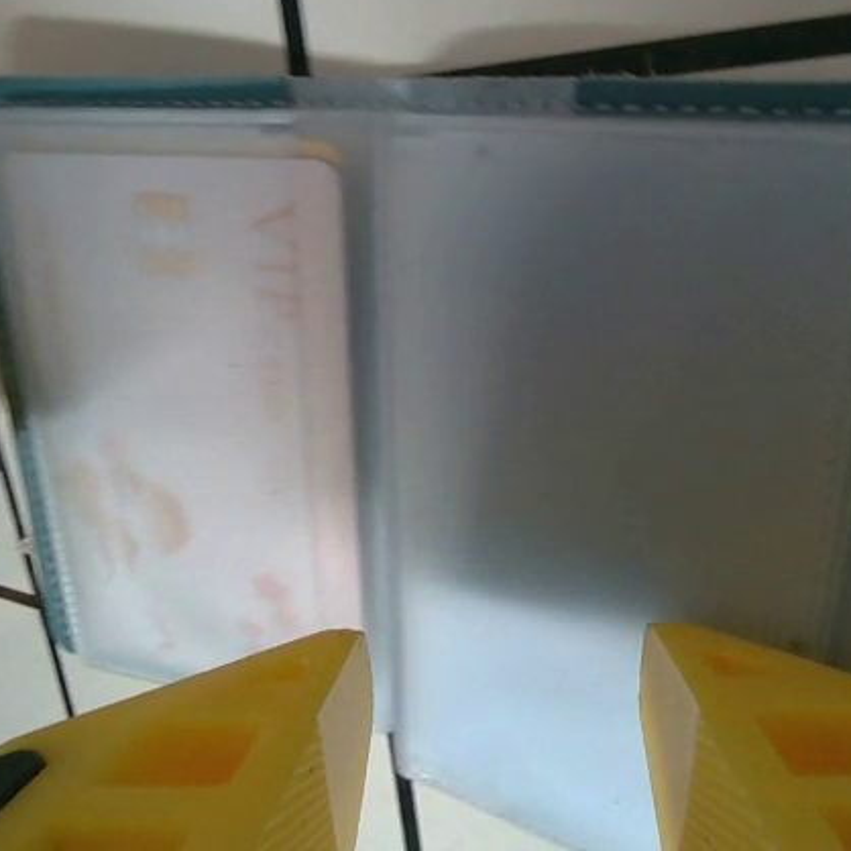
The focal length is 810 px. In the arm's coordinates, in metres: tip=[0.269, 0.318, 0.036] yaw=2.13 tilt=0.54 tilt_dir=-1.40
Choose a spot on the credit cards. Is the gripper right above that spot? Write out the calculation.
Credit cards: at (163, 424)
Spot straight below the gripper: (556, 610)
Gap right in the image ≈ -0.064 m
Gap up in the image ≈ 0.018 m
Image right, in the arm's axes = (cos(yaw), sin(yaw)) = (cos(2.13), sin(2.13)) = (-0.531, 0.848)
Image up, in the arm's axes = (-sin(yaw), cos(yaw)) = (-0.848, -0.531)
Move = gap right * image right + gap up * image up = -0.064 * (-0.531, 0.848) + 0.018 * (-0.848, -0.531) = (0.019, -0.064) m
New position = tip + move = (0.269, 0.318) + (0.019, -0.064) = (0.288, 0.254) m
Distance to move = sqrt(0.019^2 + (-0.064)^2) = 0.067 m
Lined up (within 0.02 m)? 0.067 >= 0.02, so no
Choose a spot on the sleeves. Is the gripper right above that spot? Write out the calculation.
Sleeves: at (632, 424)
Spot straight below the gripper: (556, 610)
Gap right in the image ≈ 0.010 m
Gap up in the image ≈ 0.027 m
Image right, in the arm's axes = (cos(yaw), sin(yaw)) = (cos(2.13), sin(2.13)) = (-0.531, 0.848)
Image up, in the arm's axes = (-sin(yaw), cos(yaw)) = (-0.848, -0.531)
Move = gap right * image right + gap up * image up = 0.010 * (-0.531, 0.848) + 0.027 * (-0.848, -0.531) = (-0.028, -0.006) m
New position = tip + move = (0.269, 0.318) + (-0.028, -0.006) = (0.241, 0.312) m
Distance to move = sqrt((-0.028)^2 + (-0.006)^2) = 0.029 m
Lined up (within 0.02 m)? 0.029 >= 0.02, so no
